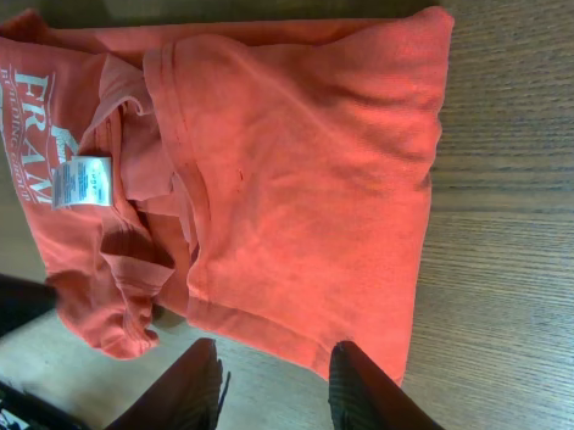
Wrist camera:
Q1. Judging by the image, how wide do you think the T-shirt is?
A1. 0.190 meters

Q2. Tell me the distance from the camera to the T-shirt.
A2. 0.193 meters

